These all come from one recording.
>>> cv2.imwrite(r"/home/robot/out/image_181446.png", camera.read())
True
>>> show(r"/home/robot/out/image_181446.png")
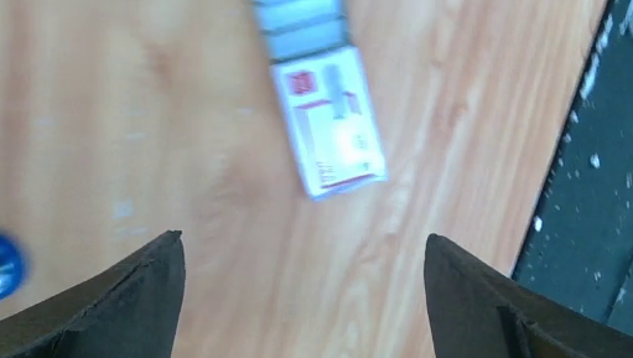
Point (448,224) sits 0.29 meters from the camera.
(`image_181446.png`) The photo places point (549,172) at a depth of 0.28 meters.
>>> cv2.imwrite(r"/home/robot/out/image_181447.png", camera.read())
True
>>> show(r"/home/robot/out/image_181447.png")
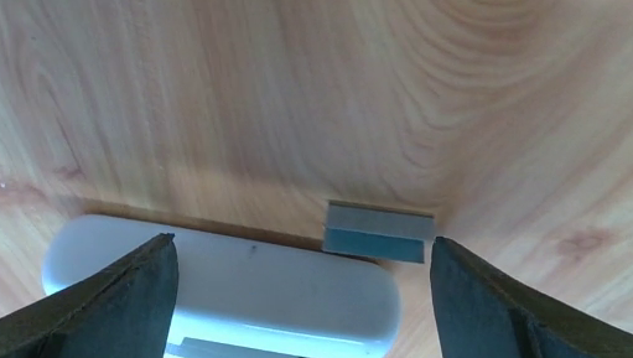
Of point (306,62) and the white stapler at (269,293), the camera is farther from the white stapler at (269,293).
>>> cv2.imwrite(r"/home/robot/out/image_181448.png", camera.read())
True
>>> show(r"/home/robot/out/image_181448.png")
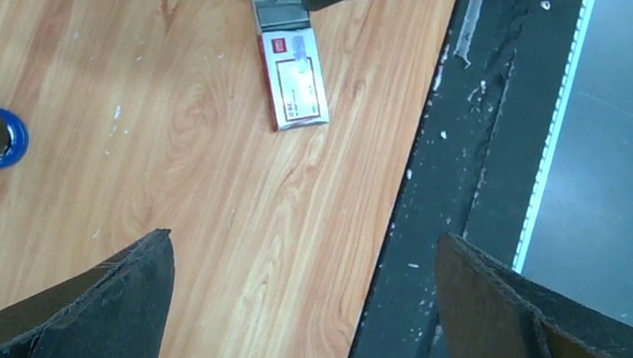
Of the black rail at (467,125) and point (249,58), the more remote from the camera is the black rail at (467,125).
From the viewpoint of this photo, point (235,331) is 0.37 meters away.
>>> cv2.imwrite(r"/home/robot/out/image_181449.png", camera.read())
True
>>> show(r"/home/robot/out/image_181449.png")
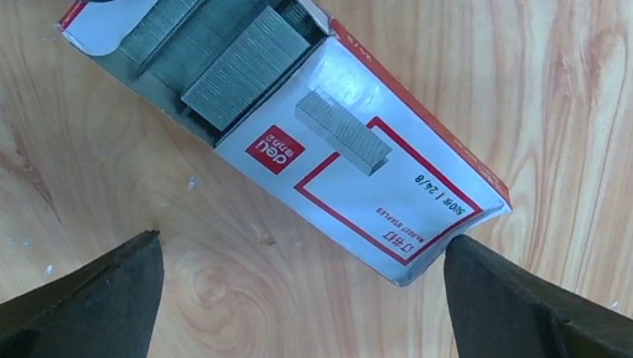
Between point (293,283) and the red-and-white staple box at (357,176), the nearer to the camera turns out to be the red-and-white staple box at (357,176).
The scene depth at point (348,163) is 0.12 meters.
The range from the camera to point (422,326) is 0.18 meters.
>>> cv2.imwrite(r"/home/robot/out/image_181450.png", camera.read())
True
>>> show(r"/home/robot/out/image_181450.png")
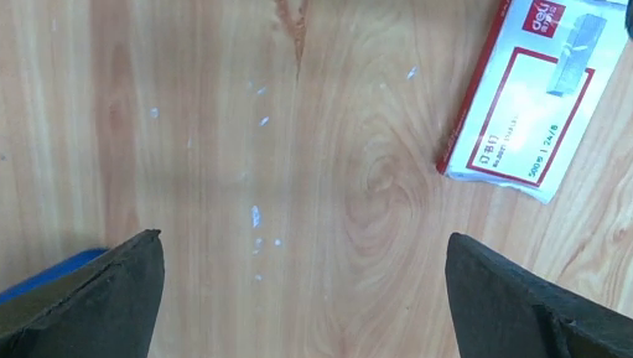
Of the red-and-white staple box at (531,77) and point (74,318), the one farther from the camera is the red-and-white staple box at (531,77).
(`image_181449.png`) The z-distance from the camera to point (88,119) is 0.13 meters.
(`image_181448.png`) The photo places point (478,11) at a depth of 0.44 meters.
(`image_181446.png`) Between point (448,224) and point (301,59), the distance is 0.12 meters.
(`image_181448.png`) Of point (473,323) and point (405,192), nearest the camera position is point (473,323).
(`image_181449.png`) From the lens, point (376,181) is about 0.13 meters away.
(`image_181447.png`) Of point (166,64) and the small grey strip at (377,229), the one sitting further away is the small grey strip at (377,229).
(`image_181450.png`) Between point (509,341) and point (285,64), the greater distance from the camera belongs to point (285,64).
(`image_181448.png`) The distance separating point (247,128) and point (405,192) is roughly 0.13 meters.
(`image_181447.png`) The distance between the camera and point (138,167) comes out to 0.14 meters.
